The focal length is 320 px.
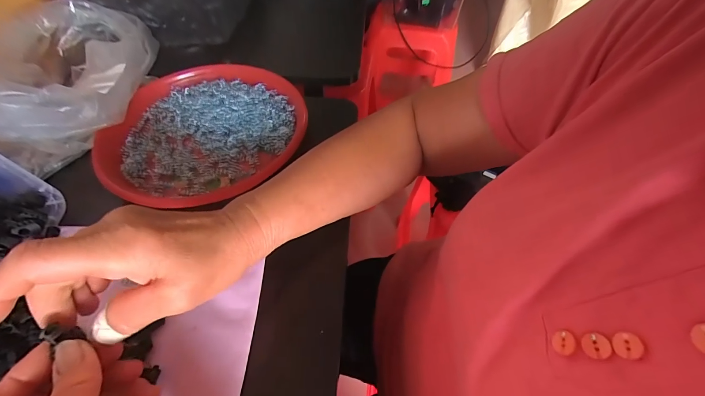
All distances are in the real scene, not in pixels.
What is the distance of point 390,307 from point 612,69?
323mm

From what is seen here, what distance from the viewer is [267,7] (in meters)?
0.783

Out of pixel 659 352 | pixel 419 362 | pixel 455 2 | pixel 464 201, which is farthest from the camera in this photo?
pixel 455 2

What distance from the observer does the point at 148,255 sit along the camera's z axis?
0.173m

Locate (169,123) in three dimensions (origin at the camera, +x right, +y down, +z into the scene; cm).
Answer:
(-23.4, -9.5, 40.2)

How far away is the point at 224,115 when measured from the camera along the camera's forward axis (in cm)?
38.9

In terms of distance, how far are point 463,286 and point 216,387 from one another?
20.0cm

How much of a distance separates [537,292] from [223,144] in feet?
1.132

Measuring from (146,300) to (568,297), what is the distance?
239 millimetres

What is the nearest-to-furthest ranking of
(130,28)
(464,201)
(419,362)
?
(419,362), (130,28), (464,201)

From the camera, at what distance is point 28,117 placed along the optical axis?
11.62 inches

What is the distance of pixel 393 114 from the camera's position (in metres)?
0.320

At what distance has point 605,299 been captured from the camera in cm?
16.4

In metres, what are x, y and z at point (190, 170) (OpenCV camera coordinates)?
(-0.184, -0.031, 0.357)

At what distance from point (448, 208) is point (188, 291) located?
0.572m

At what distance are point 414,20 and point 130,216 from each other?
1.322 meters

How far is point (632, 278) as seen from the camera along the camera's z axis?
0.157 m

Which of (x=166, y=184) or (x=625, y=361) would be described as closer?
(x=625, y=361)

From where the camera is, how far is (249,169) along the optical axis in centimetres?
36.3

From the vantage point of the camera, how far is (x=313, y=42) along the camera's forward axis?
40.47 inches

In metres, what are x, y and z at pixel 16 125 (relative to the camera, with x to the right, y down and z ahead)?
(-0.314, -0.068, 0.295)

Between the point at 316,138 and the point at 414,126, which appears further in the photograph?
the point at 316,138

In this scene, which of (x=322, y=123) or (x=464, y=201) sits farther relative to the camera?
(x=464, y=201)
